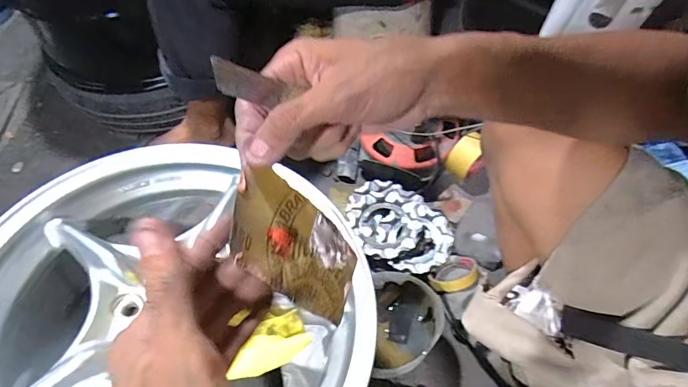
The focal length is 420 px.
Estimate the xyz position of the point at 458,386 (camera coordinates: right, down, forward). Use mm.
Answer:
(187, 314, 680)

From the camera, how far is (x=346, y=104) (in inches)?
9.30

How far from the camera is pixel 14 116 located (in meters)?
1.01

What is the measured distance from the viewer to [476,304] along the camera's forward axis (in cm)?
52.3

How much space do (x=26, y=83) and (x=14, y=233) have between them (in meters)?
0.83

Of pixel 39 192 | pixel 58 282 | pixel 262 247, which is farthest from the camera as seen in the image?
pixel 58 282

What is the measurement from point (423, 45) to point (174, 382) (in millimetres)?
222

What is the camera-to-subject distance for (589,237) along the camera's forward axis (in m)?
0.39

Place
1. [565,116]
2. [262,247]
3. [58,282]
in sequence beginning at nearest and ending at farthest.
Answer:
[262,247]
[565,116]
[58,282]

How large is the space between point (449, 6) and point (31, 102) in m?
1.14

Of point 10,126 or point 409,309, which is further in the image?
point 10,126

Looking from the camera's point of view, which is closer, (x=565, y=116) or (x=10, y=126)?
(x=565, y=116)

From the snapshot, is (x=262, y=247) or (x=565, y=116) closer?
(x=262, y=247)

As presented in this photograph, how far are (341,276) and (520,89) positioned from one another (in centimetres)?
18.2

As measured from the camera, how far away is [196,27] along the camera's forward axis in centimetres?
63.0

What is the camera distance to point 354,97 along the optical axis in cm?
23.5

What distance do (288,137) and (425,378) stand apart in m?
0.58

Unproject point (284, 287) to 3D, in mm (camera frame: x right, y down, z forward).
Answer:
(-35, 55, 244)

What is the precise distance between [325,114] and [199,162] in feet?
1.10

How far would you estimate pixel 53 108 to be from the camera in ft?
3.30

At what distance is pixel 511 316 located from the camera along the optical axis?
1.563 feet

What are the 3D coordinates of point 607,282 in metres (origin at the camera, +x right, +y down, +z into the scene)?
(0.252, 0.085, 0.400)

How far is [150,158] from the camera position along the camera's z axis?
508 millimetres
